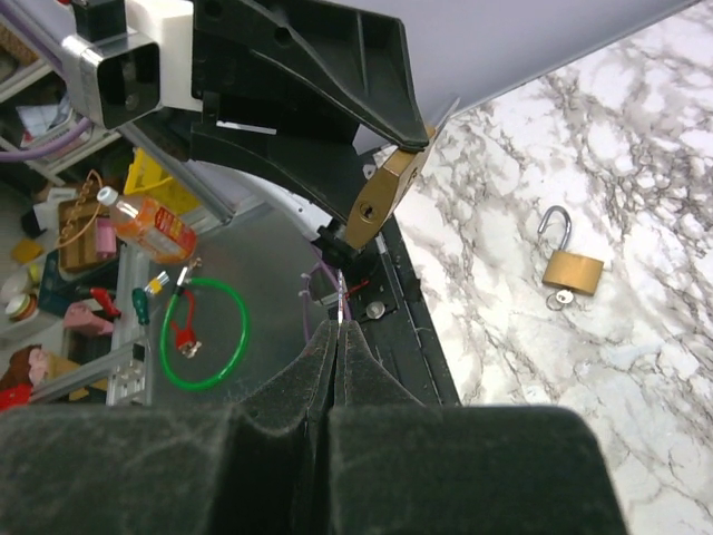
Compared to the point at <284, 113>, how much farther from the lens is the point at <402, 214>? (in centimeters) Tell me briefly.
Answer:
50.5 cm farther.
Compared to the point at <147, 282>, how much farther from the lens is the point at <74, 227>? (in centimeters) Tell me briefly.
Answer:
112.1 cm farther.
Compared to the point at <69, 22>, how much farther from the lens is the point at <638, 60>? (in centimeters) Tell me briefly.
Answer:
13.1 cm farther.
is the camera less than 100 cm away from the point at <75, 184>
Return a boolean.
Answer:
false
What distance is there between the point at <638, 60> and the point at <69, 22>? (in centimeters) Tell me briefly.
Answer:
Around 88.6 cm, point to point.
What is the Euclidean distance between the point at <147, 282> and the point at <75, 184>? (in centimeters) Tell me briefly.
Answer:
Best guess: 174.3 cm.
